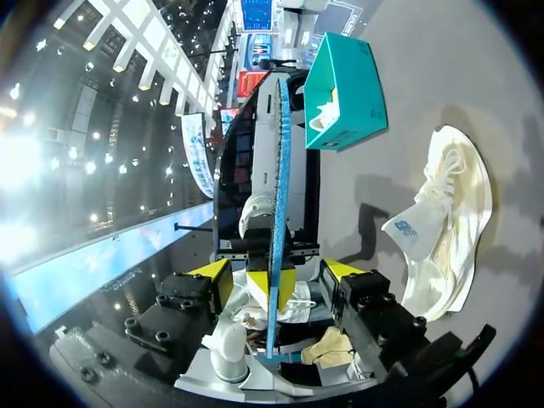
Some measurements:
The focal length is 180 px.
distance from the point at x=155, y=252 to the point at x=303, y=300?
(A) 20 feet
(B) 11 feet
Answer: A
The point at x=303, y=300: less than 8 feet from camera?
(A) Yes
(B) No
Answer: A
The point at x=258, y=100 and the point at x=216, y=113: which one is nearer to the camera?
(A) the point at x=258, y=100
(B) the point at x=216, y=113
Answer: A
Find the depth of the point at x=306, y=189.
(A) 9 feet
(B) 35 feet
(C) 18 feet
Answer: A
